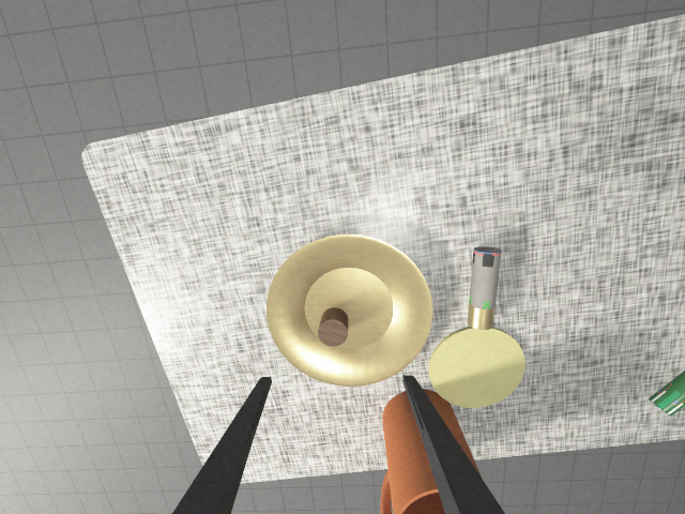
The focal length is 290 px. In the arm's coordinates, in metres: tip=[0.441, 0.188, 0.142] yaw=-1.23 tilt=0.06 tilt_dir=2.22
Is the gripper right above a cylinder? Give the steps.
Cylinder: at (333, 327)
Spot straight below the gripper: (343, 302)
Offset right in the picture ≈ -0.008 m
Offset up in the picture ≈ -0.012 m
Picture right, in the arm's axes = (cos(yaw), sin(yaw)) = (cos(-1.23), sin(-1.23)) = (0.334, -0.942)
Picture up, in the arm's axes = (-sin(yaw), cos(yaw)) = (0.942, 0.334)
Move = offset right × picture right + offset up × picture up = -0.008 × (0.334, -0.942) + (-0.012) × (0.942, 0.334) = (-0.014, 0.004) m
New position = tip + move = (0.441, 0.188) + (-0.014, 0.004) = (0.427, 0.192) m
Length of the move = √((-0.014)² + 0.004²) = 0.015 m
Lined up (within 0.02 m)? 0.015 < 0.02, so yes
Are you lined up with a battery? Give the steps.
Battery: at (484, 287)
Spot straight below the gripper: (343, 302)
Offset right in the picture ≈ 0.118 m
Offset up in the picture ≈ 0.024 m
Picture right, in the arm's axes = (cos(yaw), sin(yaw)) = (cos(-1.23), sin(-1.23)) = (0.334, -0.942)
Picture up, in the arm's axes = (-sin(yaw), cos(yaw)) = (0.942, 0.334)
Move = offset right × picture right + offset up × picture up = 0.118 × (0.334, -0.942) + 0.024 × (0.942, 0.334) = (0.062, -0.103) m
New position = tip + move = (0.441, 0.188) + (0.062, -0.103) = (0.503, 0.085) m
Length of the move = √(0.062² + (-0.103)²) = 0.120 m
Lined up (within 0.02 m)? 0.120 ≥ 0.02, so no
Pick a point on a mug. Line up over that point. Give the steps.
Mug: at (412, 457)
Spot straight below the gripper: (343, 302)
Offset right in the picture ≈ 0.057 m
Offset up in the picture ≈ -0.102 m
Picture right, in the arm's axes = (cos(yaw), sin(yaw)) = (cos(-1.23), sin(-1.23)) = (0.334, -0.942)
Picture up, in the arm's axes = (-sin(yaw), cos(yaw)) = (0.942, 0.334)
Move = offset right × picture right + offset up × picture up = 0.057 × (0.334, -0.942) + (-0.102) × (0.942, 0.334) = (-0.077, -0.088) m
New position = tip + move = (0.441, 0.188) + (-0.077, -0.088) = (0.364, 0.100) m
Length of the move = √((-0.077)² + (-0.088)²) = 0.117 m
Already lined up (within 0.02 m)? 0.117 ≥ 0.02, so no
